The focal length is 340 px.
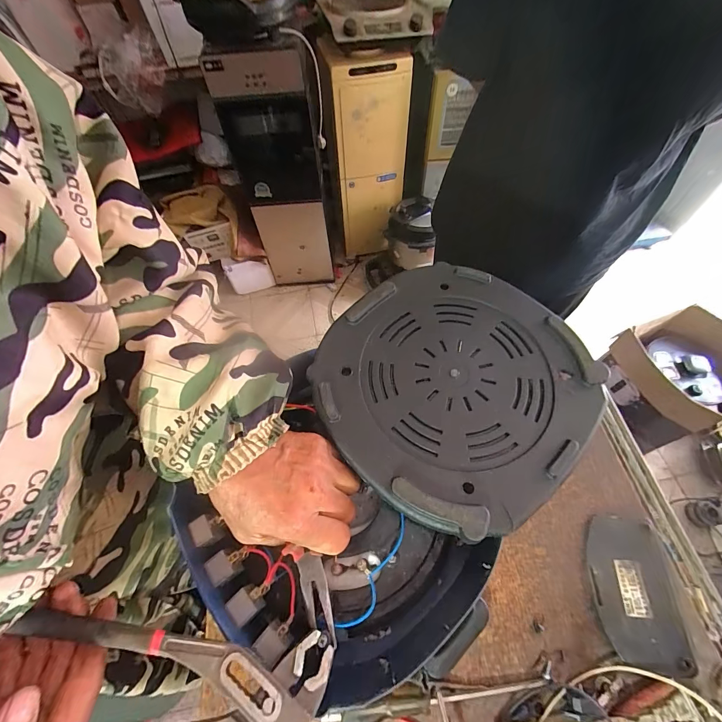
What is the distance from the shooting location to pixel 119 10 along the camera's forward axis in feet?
3.996

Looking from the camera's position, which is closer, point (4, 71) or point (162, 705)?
point (4, 71)

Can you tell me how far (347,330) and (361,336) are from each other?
16mm

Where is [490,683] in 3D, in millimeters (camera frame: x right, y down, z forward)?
(147, 366, 387)

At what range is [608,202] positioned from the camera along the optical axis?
0.540m

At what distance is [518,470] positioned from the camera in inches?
11.24

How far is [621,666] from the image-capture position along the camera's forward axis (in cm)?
38.4

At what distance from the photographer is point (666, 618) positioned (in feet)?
1.305

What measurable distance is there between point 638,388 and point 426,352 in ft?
4.000

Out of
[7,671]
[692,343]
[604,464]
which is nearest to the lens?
[7,671]

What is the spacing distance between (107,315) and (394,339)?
0.241 m

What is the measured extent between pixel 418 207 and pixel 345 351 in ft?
3.684

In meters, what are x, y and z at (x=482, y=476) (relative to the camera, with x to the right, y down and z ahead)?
(0.102, 0.096, 0.284)

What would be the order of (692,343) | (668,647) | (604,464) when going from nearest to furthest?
(668,647) → (604,464) → (692,343)

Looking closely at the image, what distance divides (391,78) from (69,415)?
44.96 inches

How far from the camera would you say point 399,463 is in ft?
0.955

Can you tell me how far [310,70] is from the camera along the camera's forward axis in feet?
3.444

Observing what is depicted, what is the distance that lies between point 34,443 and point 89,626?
0.132 metres

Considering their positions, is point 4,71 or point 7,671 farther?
point 7,671

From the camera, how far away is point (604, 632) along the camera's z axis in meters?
0.403

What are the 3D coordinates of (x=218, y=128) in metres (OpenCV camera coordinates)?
(-0.593, -0.968, 1.417)

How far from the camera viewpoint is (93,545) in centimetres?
31.1

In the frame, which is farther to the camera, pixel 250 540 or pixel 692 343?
pixel 692 343
